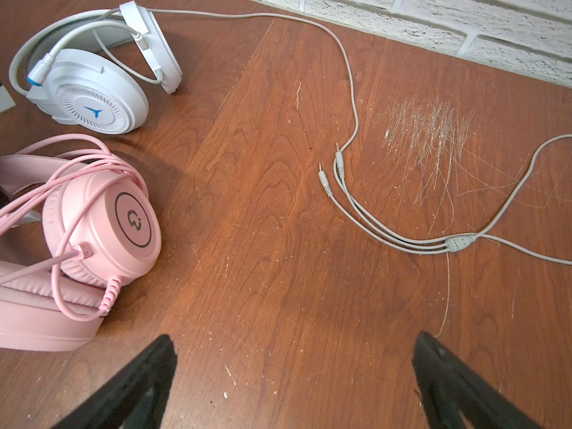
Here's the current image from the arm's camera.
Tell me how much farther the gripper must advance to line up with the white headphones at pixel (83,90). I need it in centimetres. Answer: 22.6 cm
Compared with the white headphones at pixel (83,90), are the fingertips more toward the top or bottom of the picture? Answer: bottom
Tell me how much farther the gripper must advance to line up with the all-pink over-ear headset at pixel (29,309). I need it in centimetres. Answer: 6.9 cm
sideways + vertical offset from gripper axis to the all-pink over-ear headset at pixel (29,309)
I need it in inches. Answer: 7.6 in to the left / 2.2 in down
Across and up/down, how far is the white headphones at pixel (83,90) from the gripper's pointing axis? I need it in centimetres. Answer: 22.1 cm to the left / 7.8 cm up
